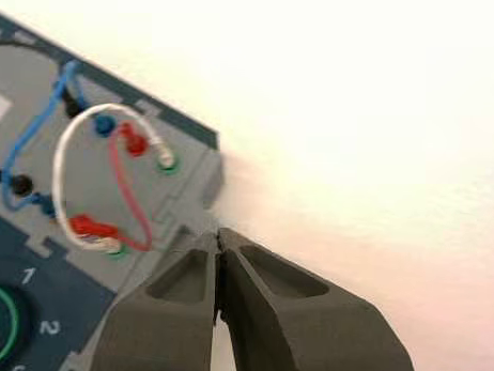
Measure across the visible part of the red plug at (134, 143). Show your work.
True size ≈ 2.2 cm
Edges: (119, 128), (144, 153)
Size in the image = √((144 − 119)² + (153 − 128)²) = 35 px
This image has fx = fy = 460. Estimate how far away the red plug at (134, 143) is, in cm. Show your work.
Depth = focal length × true size ÷ size in the image = 460 × 2.2 ÷ 35 = 28.9 cm
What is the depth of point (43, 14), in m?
0.404
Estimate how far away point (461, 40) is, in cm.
36.5
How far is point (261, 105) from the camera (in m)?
0.365
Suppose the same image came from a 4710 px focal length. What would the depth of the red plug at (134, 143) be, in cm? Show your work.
Depth = focal length × true size ÷ size in the image = 4710 × 2.2 ÷ 35 = 296.1 cm
